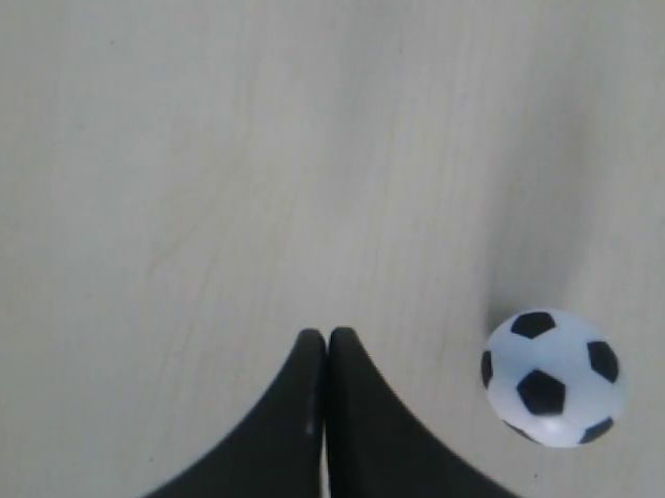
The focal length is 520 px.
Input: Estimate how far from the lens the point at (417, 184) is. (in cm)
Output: About 14.7cm
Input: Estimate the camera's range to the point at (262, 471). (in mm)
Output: About 66mm
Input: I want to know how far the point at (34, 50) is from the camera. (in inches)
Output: About 4.9in
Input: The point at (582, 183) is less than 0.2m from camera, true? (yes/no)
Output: Yes
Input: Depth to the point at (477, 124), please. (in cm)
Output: About 15.0cm
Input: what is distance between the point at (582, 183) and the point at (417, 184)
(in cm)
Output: About 5.2cm
